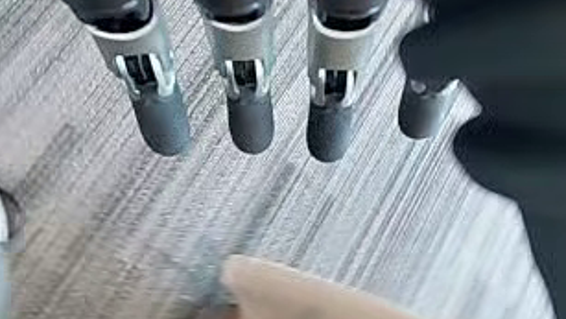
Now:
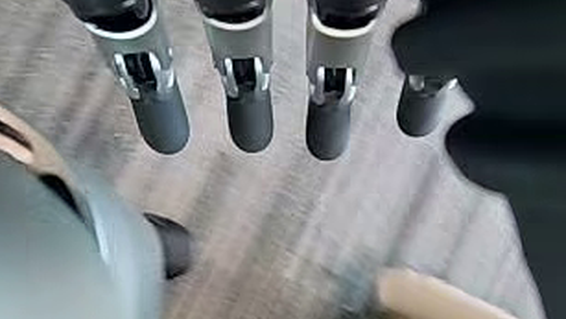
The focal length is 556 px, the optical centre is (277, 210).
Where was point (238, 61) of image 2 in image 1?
on the gripper
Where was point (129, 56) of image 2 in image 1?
on the gripper
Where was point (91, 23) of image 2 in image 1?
on the gripper
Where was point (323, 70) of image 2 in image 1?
on the gripper
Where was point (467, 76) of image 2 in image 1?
on the gripper
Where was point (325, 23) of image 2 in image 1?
on the gripper
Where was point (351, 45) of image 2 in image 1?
on the gripper
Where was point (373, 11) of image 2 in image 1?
on the gripper
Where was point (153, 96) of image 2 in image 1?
on the gripper
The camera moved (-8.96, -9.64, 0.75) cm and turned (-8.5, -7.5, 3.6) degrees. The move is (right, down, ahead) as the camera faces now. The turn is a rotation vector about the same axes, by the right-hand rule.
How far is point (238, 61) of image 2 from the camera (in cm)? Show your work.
Same point in image 1: it moves with the camera, so can't triangulate
Depth by eye ≈ 16.4 cm
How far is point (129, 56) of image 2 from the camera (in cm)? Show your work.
Same point in image 1: it moves with the camera, so can't triangulate
Depth by eye ≈ 13.7 cm
